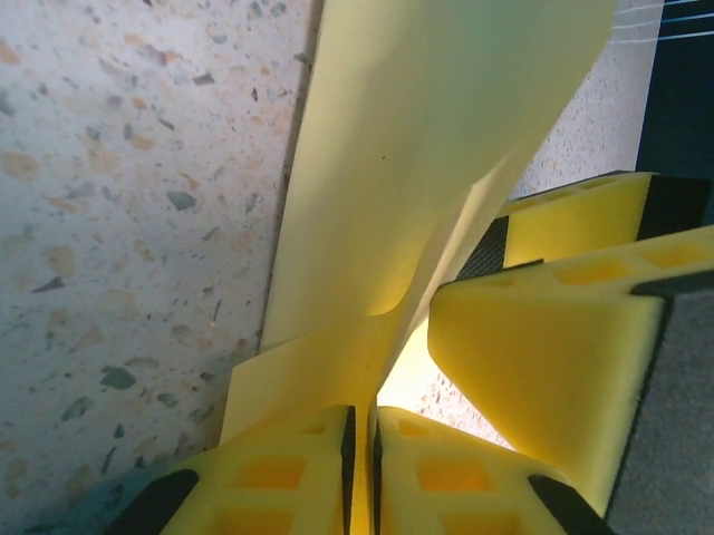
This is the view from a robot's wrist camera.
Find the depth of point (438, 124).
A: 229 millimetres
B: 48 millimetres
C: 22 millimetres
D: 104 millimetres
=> D
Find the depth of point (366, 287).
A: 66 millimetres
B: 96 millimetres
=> B
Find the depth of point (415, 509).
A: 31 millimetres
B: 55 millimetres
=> B
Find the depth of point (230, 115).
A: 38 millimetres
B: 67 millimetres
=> B
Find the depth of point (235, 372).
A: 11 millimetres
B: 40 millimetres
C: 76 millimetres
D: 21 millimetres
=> C
